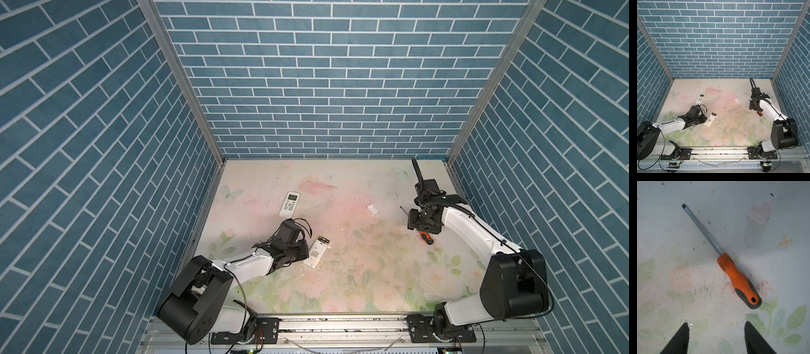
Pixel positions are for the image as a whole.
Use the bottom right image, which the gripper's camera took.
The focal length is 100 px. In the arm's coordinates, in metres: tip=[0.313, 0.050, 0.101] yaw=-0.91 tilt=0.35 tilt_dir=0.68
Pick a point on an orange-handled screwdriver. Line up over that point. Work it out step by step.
Orange-handled screwdriver: pixel (737, 276)
Spot straight below the gripper: (714, 294)
Gap right in the picture ≈ 0.038 m
Gap up in the picture ≈ 0.035 m
Picture right, in the arm's axes = (cos(yaw), sin(yaw)) = (cos(-0.91), sin(-0.91)) = (0.614, -0.790)
Picture up, in the arm's axes = (-sin(yaw), cos(yaw)) = (0.790, 0.614)
Move = gap right × picture right + gap up × picture up = 0.038 × (0.614, -0.790) + 0.035 × (0.790, 0.614) = (0.051, -0.009) m
Target = tip + move = (0.313, 0.050) + (0.051, -0.009) = (0.364, 0.041) m
Length of the move = √(0.051² + (-0.009)²) = 0.052 m
Lined up already (within 0.02 m)? 0.052 ≥ 0.02, so no
